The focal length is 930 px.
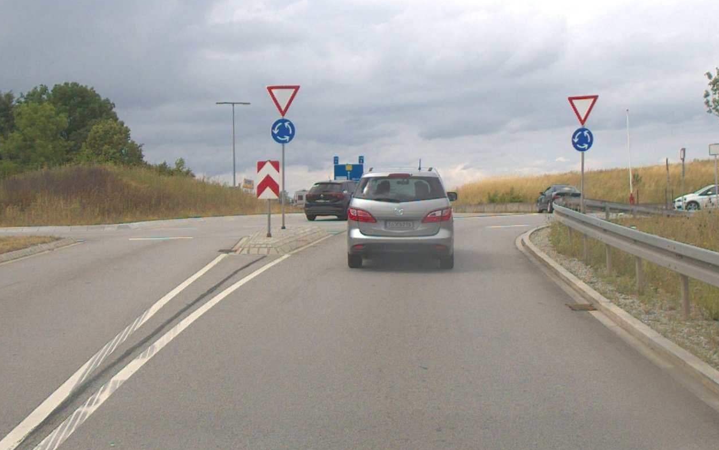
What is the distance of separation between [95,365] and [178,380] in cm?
97

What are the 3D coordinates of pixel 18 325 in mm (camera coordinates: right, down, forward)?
(-3489, 986, 9407)

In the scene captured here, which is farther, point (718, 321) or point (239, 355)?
point (718, 321)

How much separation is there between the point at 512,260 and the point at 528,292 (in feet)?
14.9

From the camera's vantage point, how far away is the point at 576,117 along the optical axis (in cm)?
2371

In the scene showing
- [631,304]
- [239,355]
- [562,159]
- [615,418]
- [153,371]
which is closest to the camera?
[615,418]

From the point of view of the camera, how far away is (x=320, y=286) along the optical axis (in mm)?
13250

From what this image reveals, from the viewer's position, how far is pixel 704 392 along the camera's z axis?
701 cm

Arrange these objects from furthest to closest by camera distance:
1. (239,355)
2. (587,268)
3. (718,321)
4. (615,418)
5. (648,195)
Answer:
(648,195)
(587,268)
(718,321)
(239,355)
(615,418)

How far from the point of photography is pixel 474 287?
520 inches

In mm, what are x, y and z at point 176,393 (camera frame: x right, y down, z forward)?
(-1329, 1162, 6756)

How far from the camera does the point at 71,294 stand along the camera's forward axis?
12.2m

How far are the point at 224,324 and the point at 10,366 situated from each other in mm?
2689

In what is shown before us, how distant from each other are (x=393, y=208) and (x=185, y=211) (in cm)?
2865

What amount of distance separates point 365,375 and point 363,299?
15.1ft

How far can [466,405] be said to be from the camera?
651 centimetres

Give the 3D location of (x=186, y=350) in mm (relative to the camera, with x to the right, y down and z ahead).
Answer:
(-1547, 1064, 8293)

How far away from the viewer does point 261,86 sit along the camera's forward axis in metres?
21.9

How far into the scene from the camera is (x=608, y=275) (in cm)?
1418

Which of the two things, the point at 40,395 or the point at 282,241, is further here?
the point at 282,241

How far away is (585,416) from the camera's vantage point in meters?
6.28

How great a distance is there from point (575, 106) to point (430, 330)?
50.8 feet

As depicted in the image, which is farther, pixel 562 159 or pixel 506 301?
pixel 562 159
